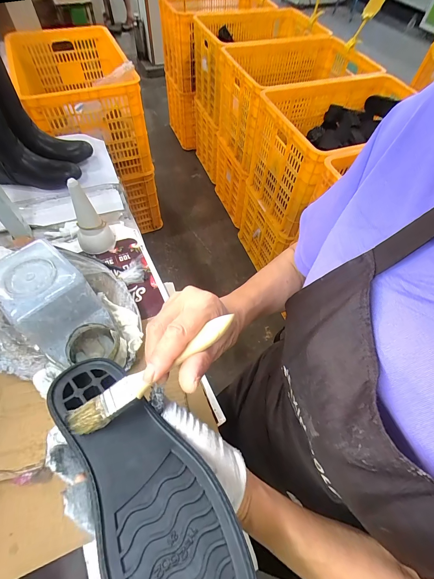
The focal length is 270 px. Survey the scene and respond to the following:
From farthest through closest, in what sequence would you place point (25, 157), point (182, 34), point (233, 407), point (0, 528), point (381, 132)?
point (182, 34), point (25, 157), point (233, 407), point (0, 528), point (381, 132)

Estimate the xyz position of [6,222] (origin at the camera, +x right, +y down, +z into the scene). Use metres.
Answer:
(-0.404, -0.128, 0.528)

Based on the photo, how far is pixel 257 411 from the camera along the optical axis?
42.4cm

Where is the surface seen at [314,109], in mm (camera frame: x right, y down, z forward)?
(409, -758, 1158)

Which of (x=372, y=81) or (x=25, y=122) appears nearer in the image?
(x=25, y=122)

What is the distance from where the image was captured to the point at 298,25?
1.59 metres

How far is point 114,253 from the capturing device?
57.4cm

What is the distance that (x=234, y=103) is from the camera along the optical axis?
1.25 meters

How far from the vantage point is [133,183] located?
1364mm

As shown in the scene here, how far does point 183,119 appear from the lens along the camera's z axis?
188.3 cm

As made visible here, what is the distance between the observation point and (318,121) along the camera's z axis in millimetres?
1194

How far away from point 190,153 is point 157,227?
2.375 feet

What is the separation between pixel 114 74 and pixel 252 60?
2.216ft

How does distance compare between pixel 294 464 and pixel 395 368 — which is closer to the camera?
pixel 395 368

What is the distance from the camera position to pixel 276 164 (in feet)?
3.42

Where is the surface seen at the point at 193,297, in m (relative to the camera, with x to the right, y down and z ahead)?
(-0.020, 0.007, 0.236)

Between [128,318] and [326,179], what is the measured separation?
701 mm

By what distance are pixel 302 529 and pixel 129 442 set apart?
163 mm

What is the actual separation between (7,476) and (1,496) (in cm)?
2.4

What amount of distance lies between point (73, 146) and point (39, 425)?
63.5 centimetres

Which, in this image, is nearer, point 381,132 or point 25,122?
point 381,132

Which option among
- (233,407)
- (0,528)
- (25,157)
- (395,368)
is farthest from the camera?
(25,157)

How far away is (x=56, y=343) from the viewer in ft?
1.28
